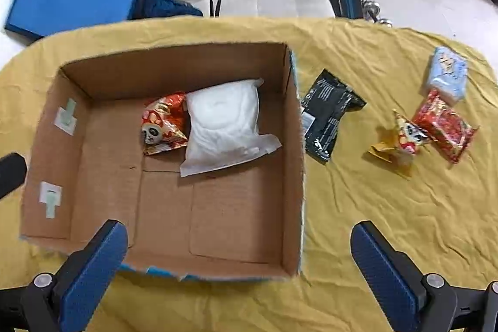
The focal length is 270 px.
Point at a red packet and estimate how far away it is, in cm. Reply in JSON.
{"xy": [443, 124], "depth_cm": 31.8}
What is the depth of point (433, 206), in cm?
30.0
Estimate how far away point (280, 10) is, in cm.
83.5
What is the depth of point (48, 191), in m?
0.300
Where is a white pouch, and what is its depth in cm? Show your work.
Position in the image: (225, 124)
Endpoints: (211, 86), (232, 165)
Size in the image = √((232 − 211)² + (165 − 86)²) = 82 px
Actual size ≈ 9.9 cm
Depth = focal length × actual size ÷ size in the image = 270 × 9.9 ÷ 82 = 32.6 cm
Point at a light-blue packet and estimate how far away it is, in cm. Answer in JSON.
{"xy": [447, 72], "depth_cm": 33.4}
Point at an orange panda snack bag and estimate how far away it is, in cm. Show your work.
Position in the image: (162, 124)
Endpoints: (161, 97), (168, 150)
Size in the image = √((168 − 161)² + (150 − 97)²) = 53 px
Actual size ≈ 6.9 cm
Depth = focal length × actual size ÷ size in the image = 270 × 6.9 ÷ 53 = 35.2 cm
